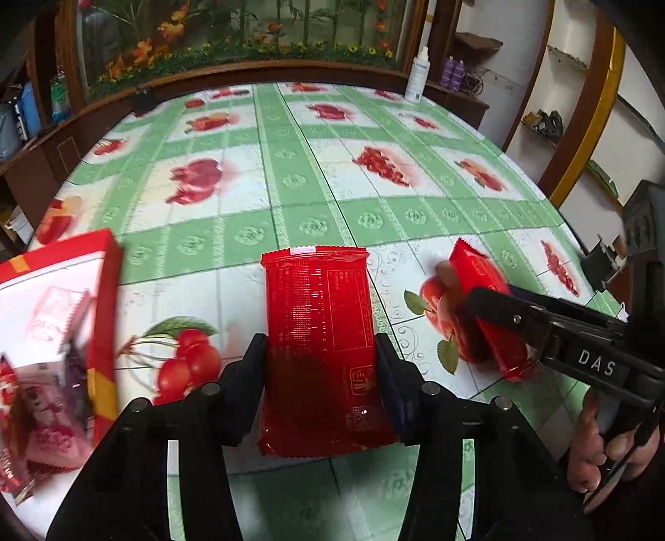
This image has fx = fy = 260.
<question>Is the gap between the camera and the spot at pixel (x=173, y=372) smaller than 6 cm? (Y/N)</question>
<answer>N</answer>
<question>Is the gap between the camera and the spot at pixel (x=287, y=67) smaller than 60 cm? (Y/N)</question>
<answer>N</answer>
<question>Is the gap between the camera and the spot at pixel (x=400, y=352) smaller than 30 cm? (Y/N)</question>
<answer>Y</answer>
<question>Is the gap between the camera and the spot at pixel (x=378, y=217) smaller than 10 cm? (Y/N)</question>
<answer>N</answer>
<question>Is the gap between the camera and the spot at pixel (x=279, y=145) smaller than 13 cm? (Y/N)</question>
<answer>N</answer>
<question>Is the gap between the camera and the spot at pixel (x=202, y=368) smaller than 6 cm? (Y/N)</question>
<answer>N</answer>
